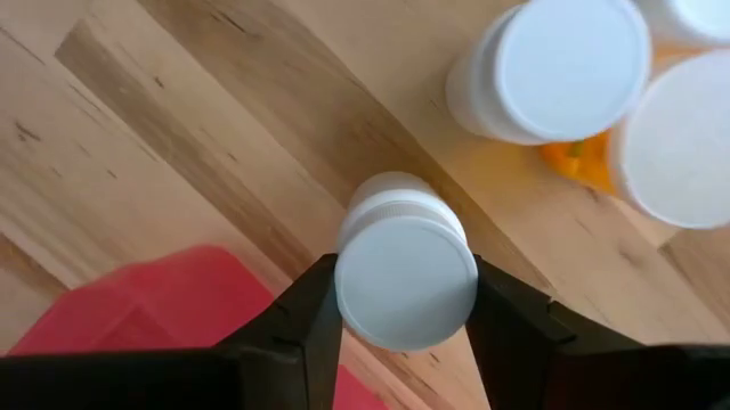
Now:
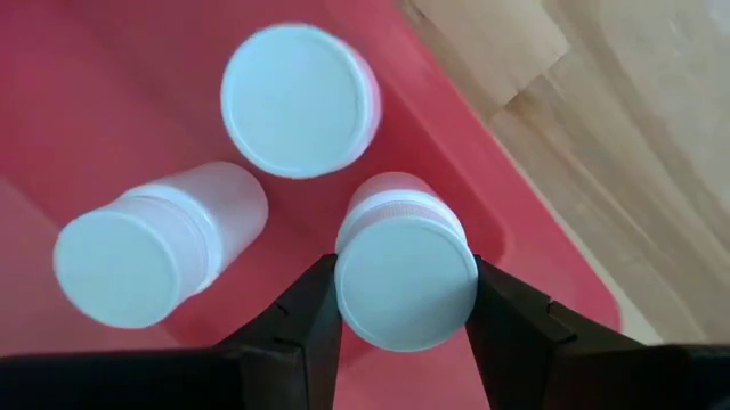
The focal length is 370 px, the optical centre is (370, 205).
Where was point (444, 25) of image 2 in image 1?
[443, 388]
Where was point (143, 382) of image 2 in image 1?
on the gripper
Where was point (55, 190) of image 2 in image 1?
out of view
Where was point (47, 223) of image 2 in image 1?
out of view
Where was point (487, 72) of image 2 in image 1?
out of view
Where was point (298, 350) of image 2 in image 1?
on the gripper
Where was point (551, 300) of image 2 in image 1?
on the gripper
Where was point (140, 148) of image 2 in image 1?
out of view
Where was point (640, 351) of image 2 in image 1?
on the gripper
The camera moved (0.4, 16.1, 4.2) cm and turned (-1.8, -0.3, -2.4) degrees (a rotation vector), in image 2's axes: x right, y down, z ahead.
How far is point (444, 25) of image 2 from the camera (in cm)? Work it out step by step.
Same point in image 1: (443, 388)
Lens distortion: small
Without the rotation = (443, 388) rotated by (1.8, 0.3, 2.4) degrees = (437, 377)
Shift in y = 377 - 25 = 352 px
Pixels from centre = 377 - 205 = 172 px
Depth = (focal length * move down - pixels from centre * move ahead) / shift = (370 * 16.1 - 172 * 4.2) / 352 = (5957 - 722.4) / 352 = 5234.6 / 352 = 14.9 cm
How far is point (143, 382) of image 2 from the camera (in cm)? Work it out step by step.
Same point in image 1: it moves with the camera, so can't triangulate
Depth ~ 3.5 cm
